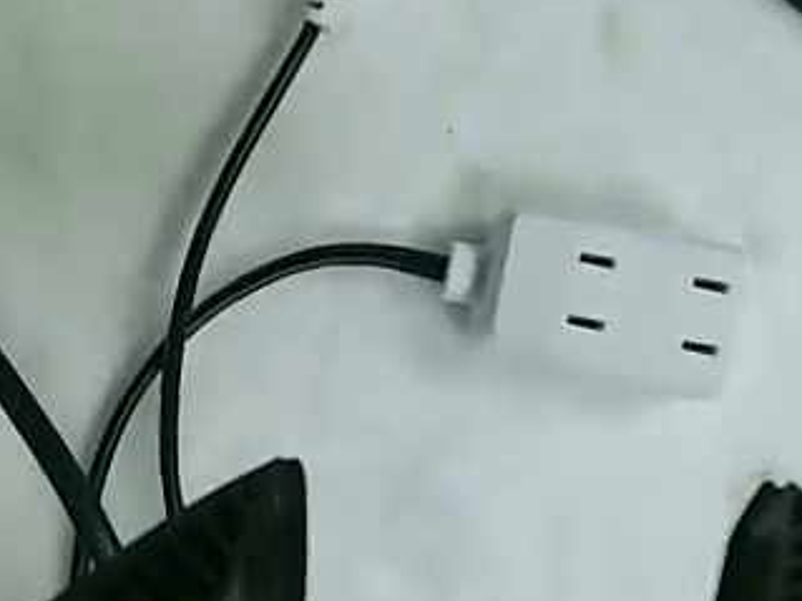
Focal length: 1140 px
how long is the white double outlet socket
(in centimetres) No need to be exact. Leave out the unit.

5

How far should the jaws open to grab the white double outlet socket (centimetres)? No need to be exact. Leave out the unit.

3

